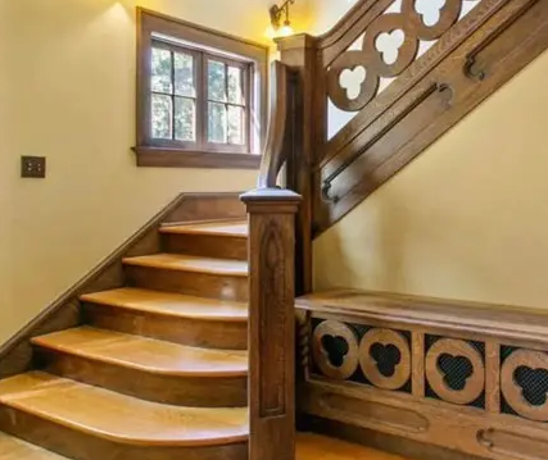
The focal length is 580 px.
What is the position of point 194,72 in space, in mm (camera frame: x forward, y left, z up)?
(4294, 577, 1158)

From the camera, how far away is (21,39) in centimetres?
316

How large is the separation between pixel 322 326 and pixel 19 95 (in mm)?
1992

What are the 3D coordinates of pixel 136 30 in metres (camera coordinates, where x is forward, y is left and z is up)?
(3.74, 0.87, 1.27)

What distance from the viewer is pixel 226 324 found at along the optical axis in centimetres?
289

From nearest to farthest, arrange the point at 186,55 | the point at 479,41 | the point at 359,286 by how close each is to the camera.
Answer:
the point at 479,41
the point at 359,286
the point at 186,55

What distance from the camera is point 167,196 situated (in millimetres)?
4046

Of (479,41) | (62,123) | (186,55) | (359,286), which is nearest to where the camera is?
(479,41)

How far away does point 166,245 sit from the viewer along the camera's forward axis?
4.00 metres

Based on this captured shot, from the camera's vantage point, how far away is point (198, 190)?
4300 millimetres

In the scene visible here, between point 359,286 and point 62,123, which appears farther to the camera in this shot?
point 62,123

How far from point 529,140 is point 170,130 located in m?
2.58

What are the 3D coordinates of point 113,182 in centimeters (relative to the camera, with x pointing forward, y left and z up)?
(369, 97, 30)

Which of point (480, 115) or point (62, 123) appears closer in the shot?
point (480, 115)

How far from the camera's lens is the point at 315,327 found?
270 centimetres

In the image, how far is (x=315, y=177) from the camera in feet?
9.36

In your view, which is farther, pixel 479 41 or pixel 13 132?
pixel 13 132

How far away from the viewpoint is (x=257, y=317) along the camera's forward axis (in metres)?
2.28

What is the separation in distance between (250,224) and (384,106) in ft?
2.84

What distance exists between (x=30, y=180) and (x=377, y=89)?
1917mm

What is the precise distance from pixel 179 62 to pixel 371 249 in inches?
87.2

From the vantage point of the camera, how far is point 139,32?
376 cm

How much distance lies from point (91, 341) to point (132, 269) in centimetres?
63
